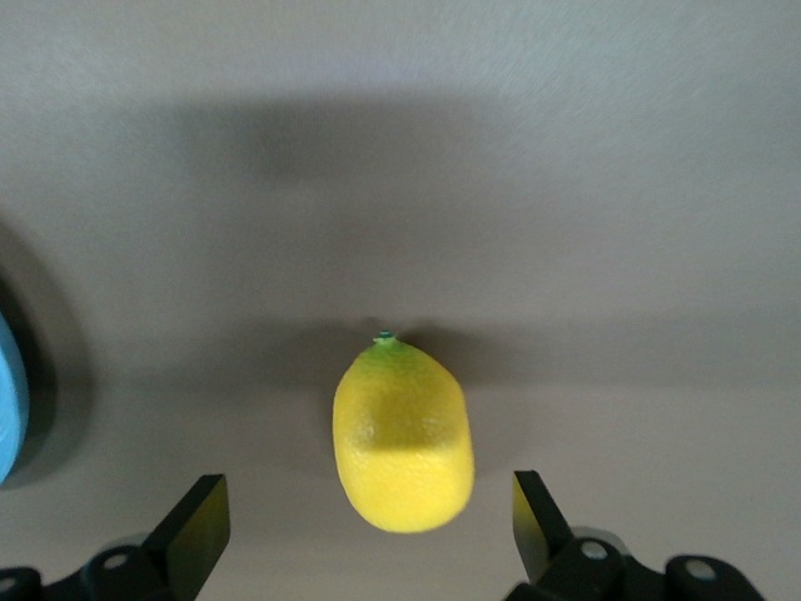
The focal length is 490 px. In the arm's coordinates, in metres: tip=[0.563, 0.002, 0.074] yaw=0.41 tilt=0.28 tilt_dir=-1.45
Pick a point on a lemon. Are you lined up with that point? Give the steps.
Lemon: at (402, 428)
Where the gripper would land: (379, 436)
Error right in the picture: about 0.008 m
Error up in the picture: about 0.002 m
Picture right, in the arm's axes = (cos(yaw), sin(yaw)) = (cos(0.41), sin(0.41)) = (0.917, 0.399)
Picture up, in the arm's axes = (-sin(yaw), cos(yaw)) = (-0.399, 0.917)
Move = error right * picture right + error up * picture up = 0.008 * (0.917, 0.399) + 0.002 * (-0.399, 0.917) = (0.007, 0.005) m
Target = tip + move = (0.563, 0.002) + (0.007, 0.005) = (0.570, 0.007) m
Distance to move = sqrt(0.007^2 + 0.005^2) = 0.009 m
Lined up (within 0.02 m)? 0.009 < 0.02, so yes
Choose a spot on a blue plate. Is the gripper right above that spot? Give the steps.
Blue plate: at (13, 369)
Where the gripper would land: (379, 436)
Error right in the picture: about -0.179 m
Error up in the picture: about 0.002 m
Picture right, in the arm's axes = (cos(yaw), sin(yaw)) = (cos(0.41), sin(0.41)) = (0.917, 0.399)
Picture up, in the arm's axes = (-sin(yaw), cos(yaw)) = (-0.399, 0.917)
Move = error right * picture right + error up * picture up = -0.179 * (0.917, 0.399) + 0.002 * (-0.399, 0.917) = (-0.165, -0.070) m
Target = tip + move = (0.563, 0.002) + (-0.165, -0.070) = (0.398, -0.068) m
Distance to move = sqrt((-0.165)^2 + (-0.070)^2) = 0.179 m
Lined up (within 0.02 m)? 0.179 >= 0.02, so no
